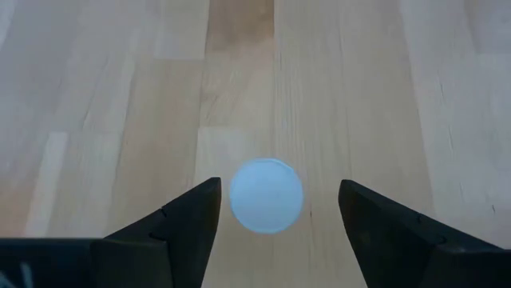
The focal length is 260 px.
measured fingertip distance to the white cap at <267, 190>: 2.2 centimeters.
